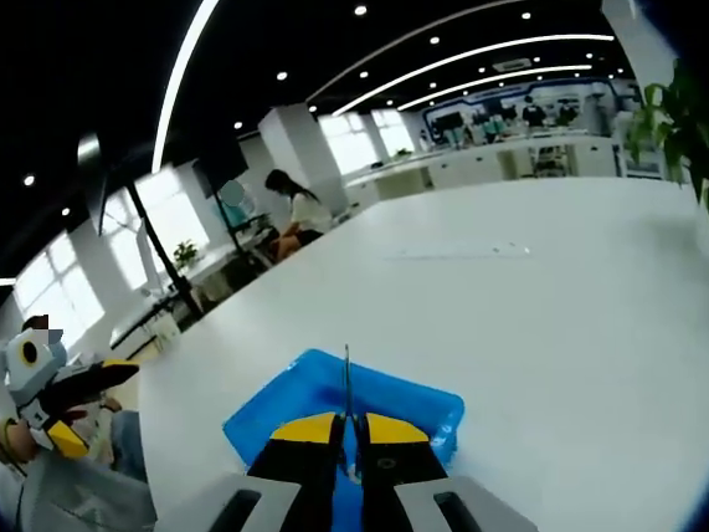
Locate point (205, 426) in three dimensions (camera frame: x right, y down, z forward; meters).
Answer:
(-0.193, 0.204, 0.251)

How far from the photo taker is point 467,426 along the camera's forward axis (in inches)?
6.39

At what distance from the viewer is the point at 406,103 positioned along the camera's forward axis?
214.98 inches

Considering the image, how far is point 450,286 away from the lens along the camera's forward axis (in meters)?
0.356

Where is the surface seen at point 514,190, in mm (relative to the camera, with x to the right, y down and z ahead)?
(482, -236, 664)

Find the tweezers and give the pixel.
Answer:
(348, 385)

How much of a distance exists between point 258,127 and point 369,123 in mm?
2799

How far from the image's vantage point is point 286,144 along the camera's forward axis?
3754mm

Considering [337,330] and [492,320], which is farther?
[337,330]

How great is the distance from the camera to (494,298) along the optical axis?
0.955ft

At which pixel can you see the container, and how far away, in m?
(406,407), 0.172 m

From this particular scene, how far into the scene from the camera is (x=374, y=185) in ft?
10.156

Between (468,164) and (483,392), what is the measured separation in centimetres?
254.5

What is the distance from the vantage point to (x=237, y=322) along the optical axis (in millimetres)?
531

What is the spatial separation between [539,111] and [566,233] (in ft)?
16.951

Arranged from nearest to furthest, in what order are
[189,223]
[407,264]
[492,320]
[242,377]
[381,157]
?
[492,320]
[242,377]
[407,264]
[189,223]
[381,157]

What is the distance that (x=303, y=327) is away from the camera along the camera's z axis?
406mm

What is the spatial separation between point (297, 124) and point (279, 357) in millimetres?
4233

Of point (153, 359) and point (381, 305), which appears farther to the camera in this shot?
point (153, 359)
